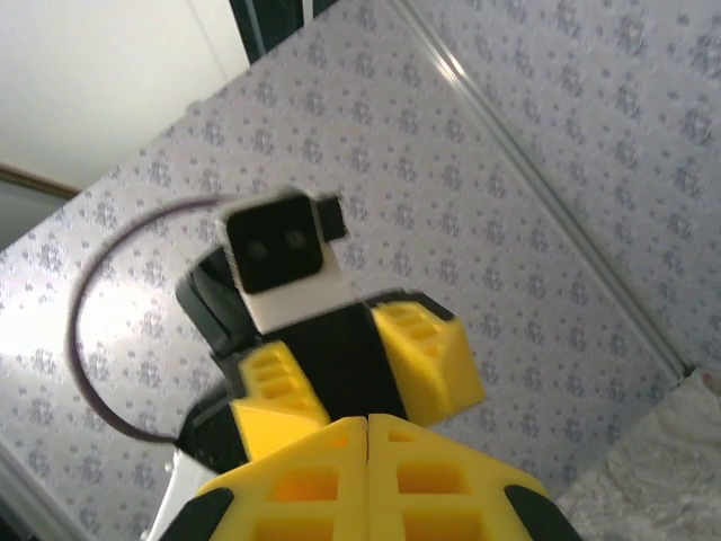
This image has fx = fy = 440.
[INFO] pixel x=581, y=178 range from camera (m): 0.736
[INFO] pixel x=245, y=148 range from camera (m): 0.780
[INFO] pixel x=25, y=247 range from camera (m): 0.739
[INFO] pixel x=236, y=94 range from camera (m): 0.779
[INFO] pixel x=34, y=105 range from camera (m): 2.041
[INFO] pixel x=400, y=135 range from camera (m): 0.810
